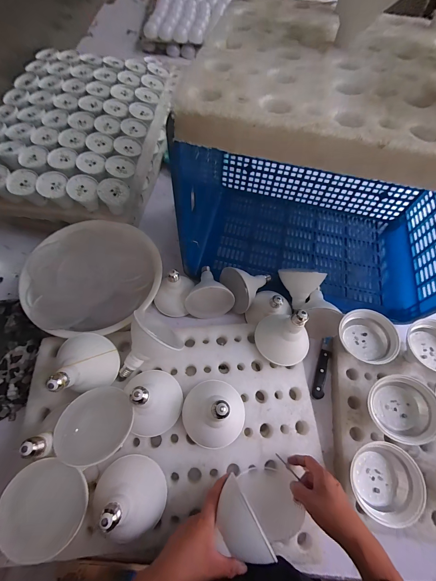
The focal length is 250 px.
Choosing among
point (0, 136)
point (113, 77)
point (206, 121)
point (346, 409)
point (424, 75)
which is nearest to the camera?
point (206, 121)

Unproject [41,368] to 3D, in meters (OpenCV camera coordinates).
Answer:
(-0.362, 0.163, 0.504)

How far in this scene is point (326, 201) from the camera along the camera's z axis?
0.778m

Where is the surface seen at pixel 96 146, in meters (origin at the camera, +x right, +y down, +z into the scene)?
(-0.285, -0.335, 0.611)

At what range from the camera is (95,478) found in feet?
1.310

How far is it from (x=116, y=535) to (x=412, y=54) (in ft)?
2.423

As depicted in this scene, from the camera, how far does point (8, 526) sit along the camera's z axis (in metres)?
0.320

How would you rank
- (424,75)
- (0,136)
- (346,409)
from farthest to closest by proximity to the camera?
(0,136), (346,409), (424,75)

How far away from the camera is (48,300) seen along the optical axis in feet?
1.602

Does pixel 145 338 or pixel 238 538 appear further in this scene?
pixel 145 338

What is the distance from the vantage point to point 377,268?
72.1 centimetres

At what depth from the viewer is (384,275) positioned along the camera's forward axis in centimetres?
73.5

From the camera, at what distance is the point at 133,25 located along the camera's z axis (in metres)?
1.239

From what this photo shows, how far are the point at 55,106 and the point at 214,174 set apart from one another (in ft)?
1.417

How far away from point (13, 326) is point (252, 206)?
69.4cm

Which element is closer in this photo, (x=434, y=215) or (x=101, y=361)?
(x=101, y=361)

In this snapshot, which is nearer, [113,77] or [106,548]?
[106,548]

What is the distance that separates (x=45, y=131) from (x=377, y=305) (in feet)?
3.049

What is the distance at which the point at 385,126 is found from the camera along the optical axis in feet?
0.788

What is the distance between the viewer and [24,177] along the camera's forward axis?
0.562 metres

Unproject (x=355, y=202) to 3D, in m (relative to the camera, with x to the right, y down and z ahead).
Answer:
(0.409, -0.256, 0.760)

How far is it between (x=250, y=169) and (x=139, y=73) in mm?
412

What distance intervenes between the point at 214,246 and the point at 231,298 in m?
0.187
